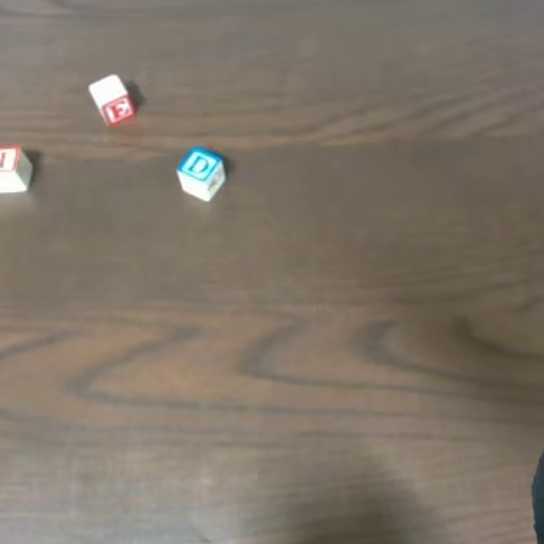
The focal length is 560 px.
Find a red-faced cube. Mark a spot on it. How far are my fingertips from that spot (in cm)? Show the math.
Where the fingertips would meet: pixel (251, 491), depth ~ 9.5 cm
Red-faced cube: pixel (113, 103), depth ~ 54.1 cm
Forward = object depth - fingertip depth = 54.1 - 9.5 = 44.6 cm
Right of the fingertips ~ -13.4 cm
Down from the fingertips ~ -21.0 cm
Total distance = sqrt(forward**2 + right**2 + down**2) = sqrt(44.6**2 + (-13.4)**2 + (-21.0)**2) = 51.1 cm
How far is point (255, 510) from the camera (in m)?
0.400
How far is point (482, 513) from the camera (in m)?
0.387
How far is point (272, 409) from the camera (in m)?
0.429
